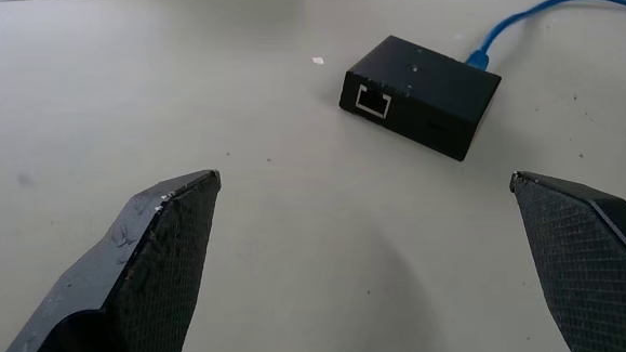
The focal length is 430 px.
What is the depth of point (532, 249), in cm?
9.4
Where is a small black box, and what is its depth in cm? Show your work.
Pixel: (412, 90)
Opposite edges: (356, 64), (481, 119)
Span in pixels = √((481 − 356)² + (119 − 64)²) = 137 px
Real span ≈ 5.5 cm
Distance = focal length × real span / span in pixels = 430 × 5.5 / 137 = 17.3 cm
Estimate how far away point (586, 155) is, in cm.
18.2
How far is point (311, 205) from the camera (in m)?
0.140
